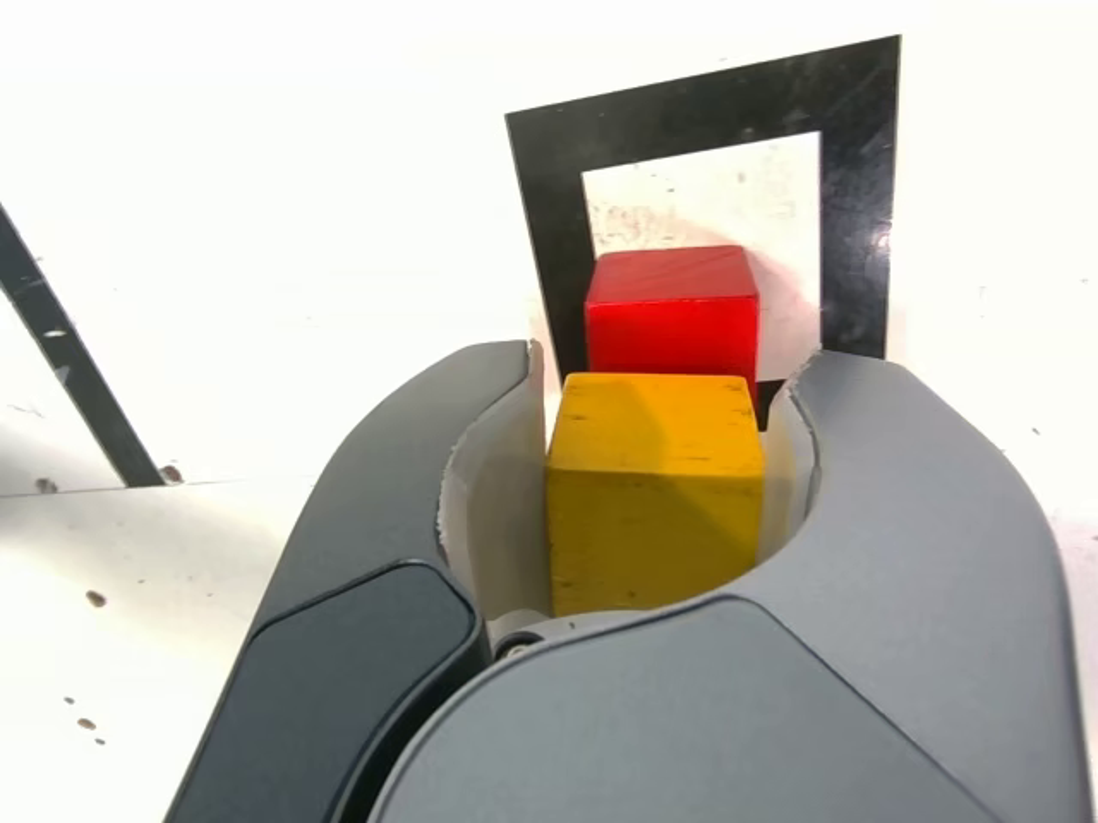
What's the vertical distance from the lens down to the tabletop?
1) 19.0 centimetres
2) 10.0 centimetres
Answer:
1
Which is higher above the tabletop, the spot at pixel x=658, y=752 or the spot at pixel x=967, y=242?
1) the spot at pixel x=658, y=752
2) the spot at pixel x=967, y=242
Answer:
1
